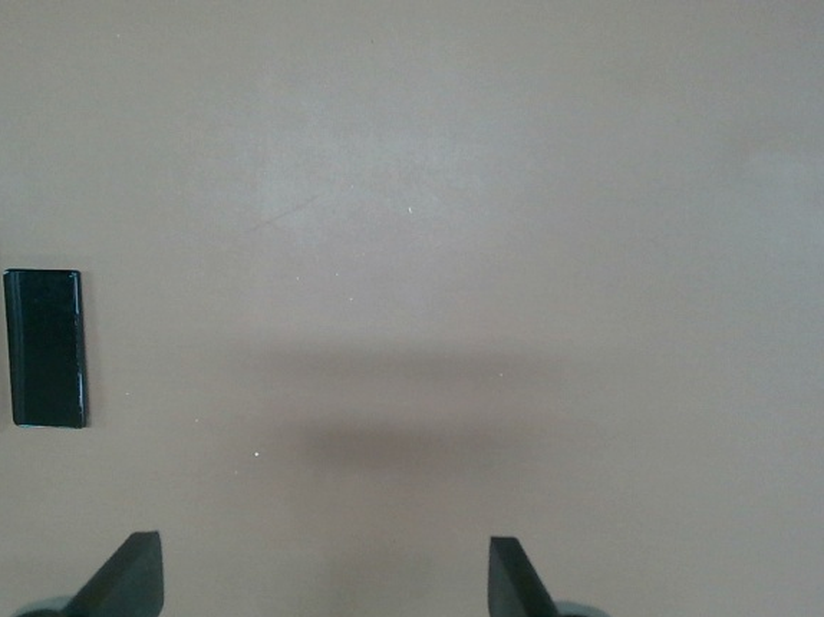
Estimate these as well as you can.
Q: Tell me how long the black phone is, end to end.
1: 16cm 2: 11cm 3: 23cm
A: 1
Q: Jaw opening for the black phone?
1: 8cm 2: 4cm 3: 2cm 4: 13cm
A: 1
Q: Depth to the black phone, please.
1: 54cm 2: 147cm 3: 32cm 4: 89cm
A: 1
